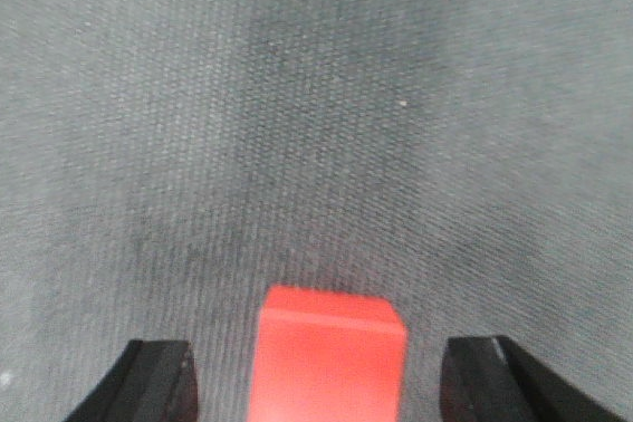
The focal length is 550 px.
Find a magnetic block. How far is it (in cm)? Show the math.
Location: (328, 364)
Opposite edges: (253, 371), (400, 389)
Span in the image = √((400 − 253)² + (389 − 371)²) = 148 px
True span ≈ 3.4 cm
Depth = focal length × true span ÷ span in the image = 550 × 3.4 ÷ 148 = 12.6 cm
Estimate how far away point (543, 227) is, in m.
0.162
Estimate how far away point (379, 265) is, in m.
0.162
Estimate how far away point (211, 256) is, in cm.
16.1
